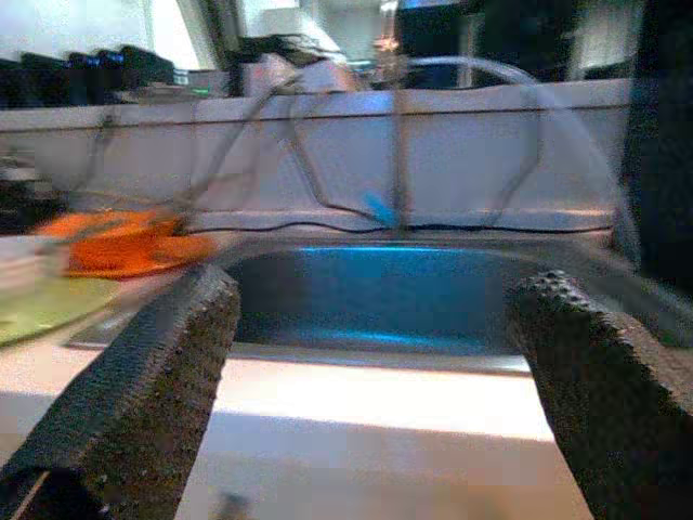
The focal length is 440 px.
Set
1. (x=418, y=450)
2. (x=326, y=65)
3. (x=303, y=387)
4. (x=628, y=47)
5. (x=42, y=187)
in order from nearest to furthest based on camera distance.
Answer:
1. (x=418, y=450)
2. (x=303, y=387)
3. (x=628, y=47)
4. (x=326, y=65)
5. (x=42, y=187)

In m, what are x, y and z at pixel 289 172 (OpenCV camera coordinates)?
(-0.097, -0.139, 0.747)

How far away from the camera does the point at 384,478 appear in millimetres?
260

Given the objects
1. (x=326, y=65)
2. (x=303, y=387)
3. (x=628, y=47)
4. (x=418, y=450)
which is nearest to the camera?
(x=418, y=450)

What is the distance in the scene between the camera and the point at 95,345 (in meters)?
0.367

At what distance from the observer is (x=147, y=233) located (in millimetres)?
571

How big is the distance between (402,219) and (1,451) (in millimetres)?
550

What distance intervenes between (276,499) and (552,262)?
0.445 meters

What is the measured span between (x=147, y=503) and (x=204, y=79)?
918mm

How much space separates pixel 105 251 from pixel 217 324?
0.549 metres

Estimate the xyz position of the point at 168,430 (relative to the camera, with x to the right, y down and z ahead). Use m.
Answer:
(-0.027, 0.027, 0.066)

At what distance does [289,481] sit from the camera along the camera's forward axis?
27.5 centimetres

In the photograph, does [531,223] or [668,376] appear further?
[531,223]

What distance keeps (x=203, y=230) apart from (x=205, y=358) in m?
0.753

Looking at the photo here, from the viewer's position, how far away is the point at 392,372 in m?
0.302

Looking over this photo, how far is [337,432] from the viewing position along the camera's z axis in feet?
0.838

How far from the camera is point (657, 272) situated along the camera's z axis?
46.5 cm

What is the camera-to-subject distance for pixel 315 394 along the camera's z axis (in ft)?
0.915

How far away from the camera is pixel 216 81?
0.861 meters

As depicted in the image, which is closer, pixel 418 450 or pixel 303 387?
pixel 418 450

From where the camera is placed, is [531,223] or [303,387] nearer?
[303,387]

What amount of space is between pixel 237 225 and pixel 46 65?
495mm

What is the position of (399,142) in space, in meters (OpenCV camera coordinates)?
(0.081, -0.173, 0.675)
